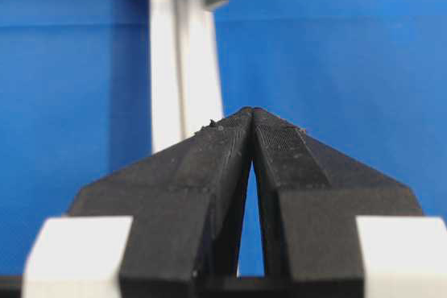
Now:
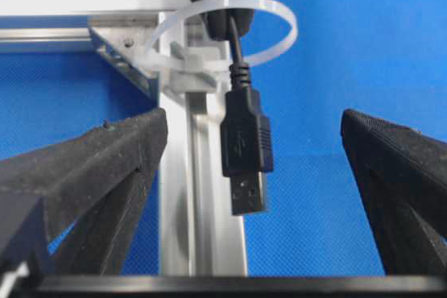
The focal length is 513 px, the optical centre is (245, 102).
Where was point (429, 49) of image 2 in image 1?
out of view
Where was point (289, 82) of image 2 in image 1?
out of view
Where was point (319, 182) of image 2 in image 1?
[274, 37]
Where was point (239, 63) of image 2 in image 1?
out of view
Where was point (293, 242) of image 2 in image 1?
[254, 72]
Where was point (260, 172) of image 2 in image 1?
out of view
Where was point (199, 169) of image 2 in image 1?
[181, 14]
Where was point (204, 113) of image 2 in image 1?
out of view
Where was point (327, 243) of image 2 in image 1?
[280, 73]
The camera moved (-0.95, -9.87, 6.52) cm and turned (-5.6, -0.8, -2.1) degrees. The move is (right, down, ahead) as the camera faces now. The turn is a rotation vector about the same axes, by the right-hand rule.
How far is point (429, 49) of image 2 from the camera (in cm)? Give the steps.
In image 1: out of view, so can't triangulate
Depth ≈ 26.3 cm
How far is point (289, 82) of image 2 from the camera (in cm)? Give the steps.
In image 1: out of view, so can't triangulate
Depth ≈ 24.4 cm
